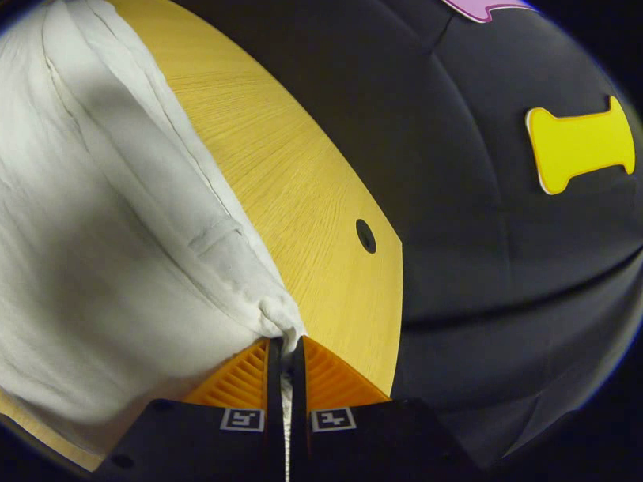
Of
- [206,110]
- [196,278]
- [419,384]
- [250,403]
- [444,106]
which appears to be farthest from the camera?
[419,384]

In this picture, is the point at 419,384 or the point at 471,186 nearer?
the point at 471,186

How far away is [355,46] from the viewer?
0.822 feet

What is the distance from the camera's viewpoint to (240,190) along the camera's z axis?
0.20 meters

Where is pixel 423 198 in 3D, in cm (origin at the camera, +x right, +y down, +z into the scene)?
(18.4, -8.3, 42.2)

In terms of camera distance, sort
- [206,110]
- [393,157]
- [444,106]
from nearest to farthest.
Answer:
1. [206,110]
2. [444,106]
3. [393,157]

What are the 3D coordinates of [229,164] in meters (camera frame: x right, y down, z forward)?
(-0.077, -0.074, 0.197)

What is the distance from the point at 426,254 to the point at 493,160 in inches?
11.04

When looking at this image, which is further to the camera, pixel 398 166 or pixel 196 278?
pixel 398 166

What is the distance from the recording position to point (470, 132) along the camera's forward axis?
11.51 inches

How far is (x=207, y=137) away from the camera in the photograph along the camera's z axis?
0.18 metres

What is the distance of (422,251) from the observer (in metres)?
0.53

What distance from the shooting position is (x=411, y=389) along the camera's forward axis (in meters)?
0.53

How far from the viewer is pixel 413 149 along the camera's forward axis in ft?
1.16

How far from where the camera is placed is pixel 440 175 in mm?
371

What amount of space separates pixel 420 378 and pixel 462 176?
21.79 inches

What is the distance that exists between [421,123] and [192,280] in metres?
0.36

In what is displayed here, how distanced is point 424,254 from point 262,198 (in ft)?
1.40

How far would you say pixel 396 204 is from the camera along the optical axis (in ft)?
1.50

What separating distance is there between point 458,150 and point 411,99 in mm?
111

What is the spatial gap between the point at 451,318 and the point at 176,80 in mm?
781

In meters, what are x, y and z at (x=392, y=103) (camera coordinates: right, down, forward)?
(0.112, -0.222, 0.308)
